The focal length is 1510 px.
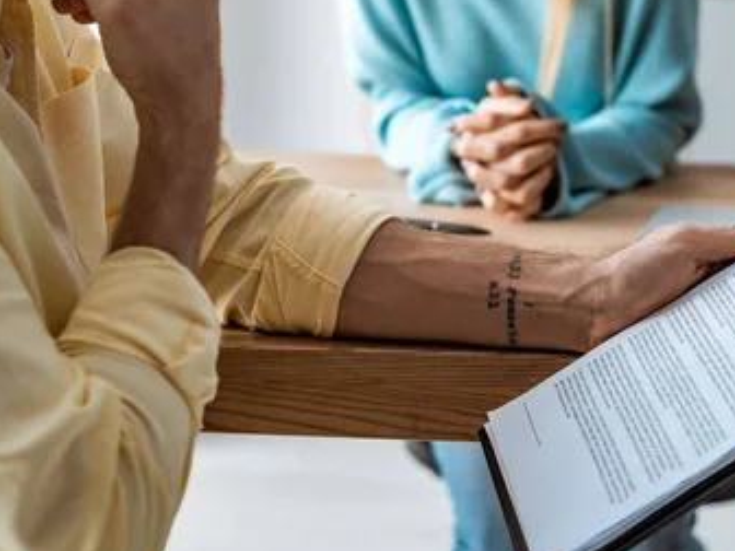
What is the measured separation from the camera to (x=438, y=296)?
1015 millimetres

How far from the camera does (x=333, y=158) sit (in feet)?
5.48

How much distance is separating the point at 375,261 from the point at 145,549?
1.19 ft

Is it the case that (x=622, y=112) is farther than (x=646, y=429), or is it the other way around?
(x=622, y=112)

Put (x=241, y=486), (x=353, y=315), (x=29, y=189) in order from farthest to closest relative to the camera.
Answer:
1. (x=241, y=486)
2. (x=353, y=315)
3. (x=29, y=189)

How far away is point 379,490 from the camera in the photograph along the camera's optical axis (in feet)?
8.60

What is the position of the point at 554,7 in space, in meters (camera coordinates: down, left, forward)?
(-0.30, -0.21, 1.65)

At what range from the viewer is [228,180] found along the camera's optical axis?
1106 millimetres

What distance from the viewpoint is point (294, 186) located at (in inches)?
44.2

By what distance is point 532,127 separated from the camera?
54.4 inches

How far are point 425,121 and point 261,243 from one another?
514mm

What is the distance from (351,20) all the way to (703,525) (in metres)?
1.15

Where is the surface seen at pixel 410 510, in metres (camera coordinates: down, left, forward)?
(0.40, -0.07, 2.56)

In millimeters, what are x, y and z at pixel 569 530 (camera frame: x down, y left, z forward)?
(137, -109, 811)

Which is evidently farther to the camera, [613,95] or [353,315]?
[613,95]

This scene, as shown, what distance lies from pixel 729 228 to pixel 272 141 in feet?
7.45

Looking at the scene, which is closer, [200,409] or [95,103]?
[200,409]

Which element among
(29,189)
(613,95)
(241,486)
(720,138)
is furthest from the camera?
(241,486)

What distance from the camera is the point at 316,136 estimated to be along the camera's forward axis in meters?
3.21

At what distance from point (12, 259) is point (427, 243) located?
377 millimetres

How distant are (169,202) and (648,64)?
0.91 metres

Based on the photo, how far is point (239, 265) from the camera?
3.52ft

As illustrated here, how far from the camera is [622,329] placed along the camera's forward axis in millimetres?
964
